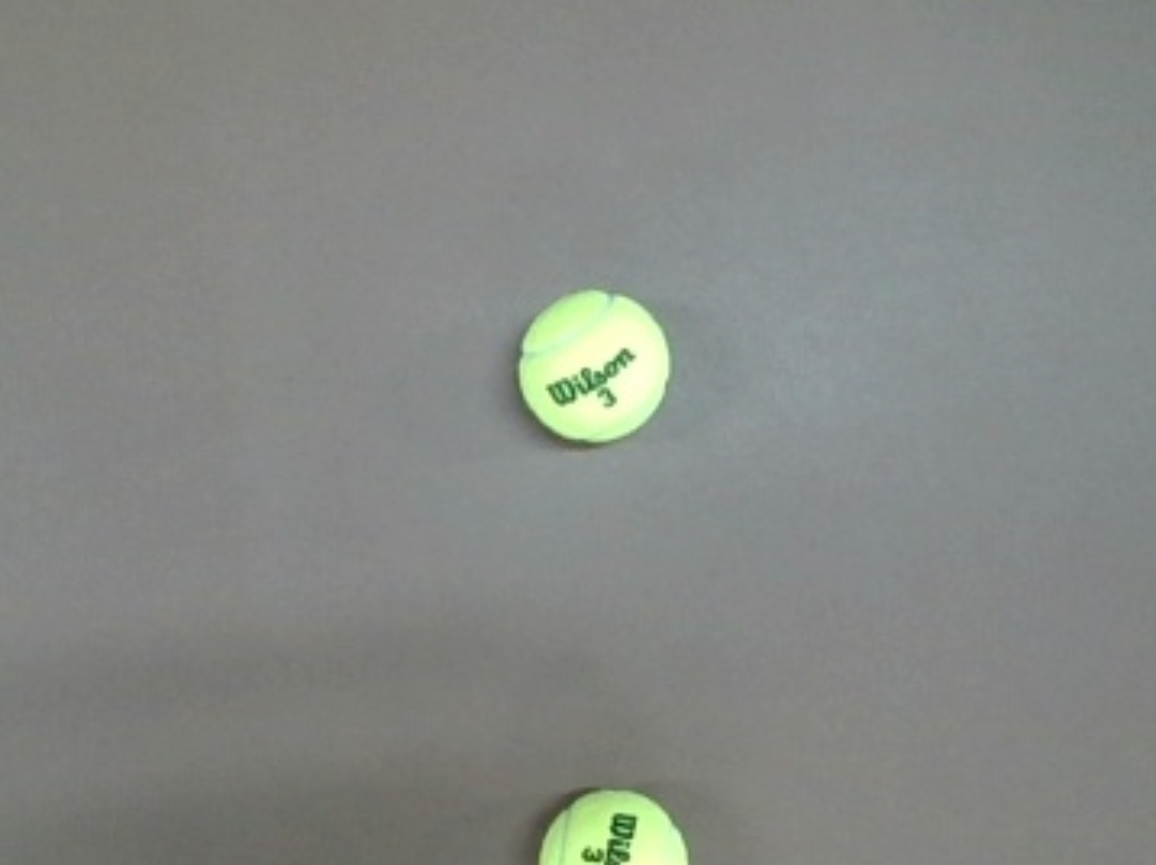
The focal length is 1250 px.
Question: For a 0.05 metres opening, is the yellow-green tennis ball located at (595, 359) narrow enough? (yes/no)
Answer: no

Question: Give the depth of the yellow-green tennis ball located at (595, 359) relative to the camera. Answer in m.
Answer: The depth is 0.542 metres.

